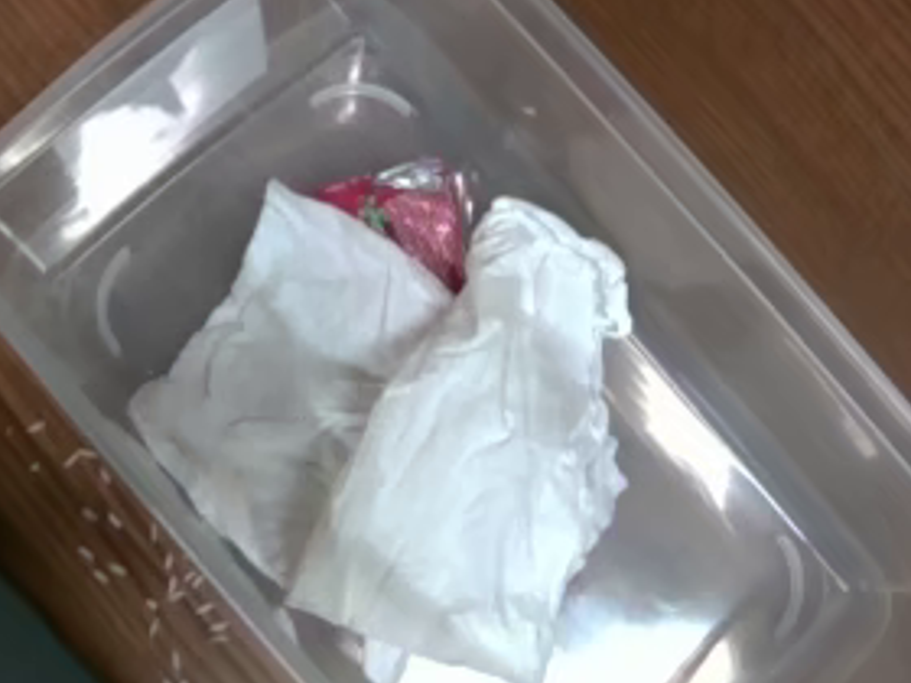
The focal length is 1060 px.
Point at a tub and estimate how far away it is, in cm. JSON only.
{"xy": [880, 515], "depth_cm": 36.5}
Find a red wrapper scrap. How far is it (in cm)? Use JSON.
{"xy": [401, 206], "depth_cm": 38.7}
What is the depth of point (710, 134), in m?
0.428
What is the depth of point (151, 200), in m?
0.396
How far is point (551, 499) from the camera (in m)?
0.351
